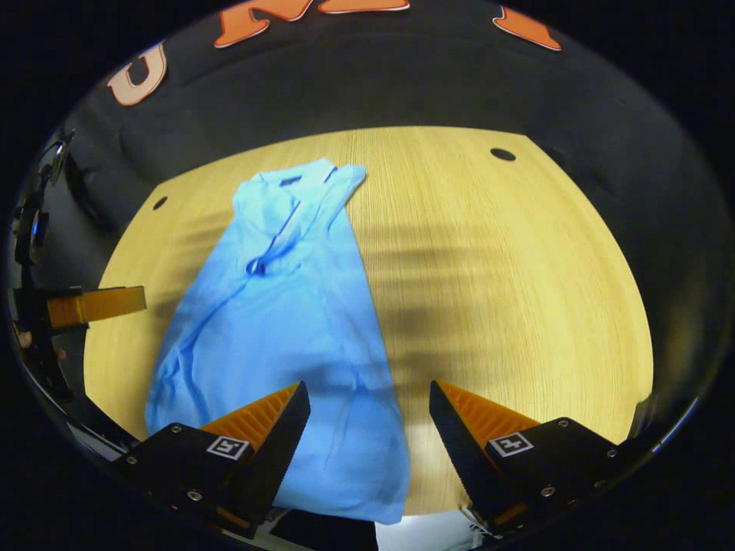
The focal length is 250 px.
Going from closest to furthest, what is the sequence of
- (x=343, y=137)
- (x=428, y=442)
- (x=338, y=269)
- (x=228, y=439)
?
(x=228, y=439)
(x=428, y=442)
(x=338, y=269)
(x=343, y=137)

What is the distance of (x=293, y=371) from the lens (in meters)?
0.208

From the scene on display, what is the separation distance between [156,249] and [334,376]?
45.3 centimetres

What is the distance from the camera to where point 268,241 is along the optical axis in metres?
0.284

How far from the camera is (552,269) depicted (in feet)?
0.805

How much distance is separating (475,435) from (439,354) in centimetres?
13.7

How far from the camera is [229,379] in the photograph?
8.09 inches

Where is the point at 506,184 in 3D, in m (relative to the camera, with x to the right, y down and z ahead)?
(0.234, -0.177, 0.342)

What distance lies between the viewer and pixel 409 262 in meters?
0.274

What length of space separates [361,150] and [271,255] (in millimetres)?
323

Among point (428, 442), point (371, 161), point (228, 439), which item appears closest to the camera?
point (228, 439)

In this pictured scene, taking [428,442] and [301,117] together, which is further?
[301,117]

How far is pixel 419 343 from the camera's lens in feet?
0.723

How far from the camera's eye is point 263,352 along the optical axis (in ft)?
0.726

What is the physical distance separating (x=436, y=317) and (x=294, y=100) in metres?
0.551

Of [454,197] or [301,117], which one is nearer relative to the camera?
[454,197]

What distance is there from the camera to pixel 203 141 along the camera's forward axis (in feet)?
1.473

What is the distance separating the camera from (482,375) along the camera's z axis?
194mm

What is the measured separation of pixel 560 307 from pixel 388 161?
37.6 centimetres

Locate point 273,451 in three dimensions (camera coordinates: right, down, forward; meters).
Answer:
(-0.039, 0.084, 0.072)

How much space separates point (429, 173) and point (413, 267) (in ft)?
0.707

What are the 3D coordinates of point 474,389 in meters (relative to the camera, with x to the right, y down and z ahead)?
(0.098, 0.117, 0.188)

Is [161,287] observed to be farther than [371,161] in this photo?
No
